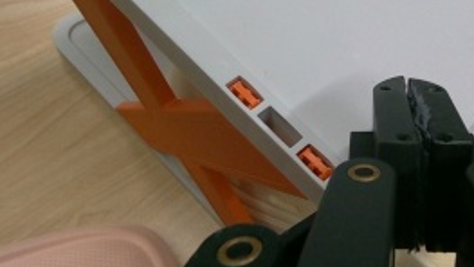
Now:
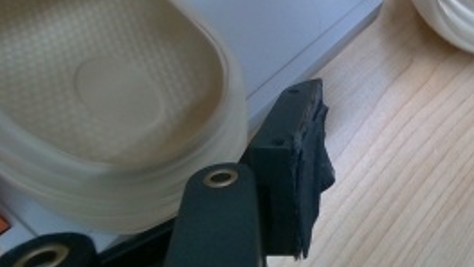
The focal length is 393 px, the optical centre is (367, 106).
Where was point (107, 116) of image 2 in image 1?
hidden
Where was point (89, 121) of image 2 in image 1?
hidden
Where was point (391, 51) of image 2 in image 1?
out of view
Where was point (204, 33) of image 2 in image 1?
hidden
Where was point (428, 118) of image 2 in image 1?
out of view
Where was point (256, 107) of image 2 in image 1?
hidden
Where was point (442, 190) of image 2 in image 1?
out of view
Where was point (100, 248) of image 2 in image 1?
out of view
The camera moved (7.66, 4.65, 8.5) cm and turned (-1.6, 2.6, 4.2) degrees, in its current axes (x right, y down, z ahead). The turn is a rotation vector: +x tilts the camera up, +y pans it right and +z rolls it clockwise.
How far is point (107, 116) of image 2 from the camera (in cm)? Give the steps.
In image 1: hidden, so can't triangulate
Depth ~ 14.8 cm
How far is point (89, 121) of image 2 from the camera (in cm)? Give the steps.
In image 1: hidden, so can't triangulate
Depth ~ 14.4 cm
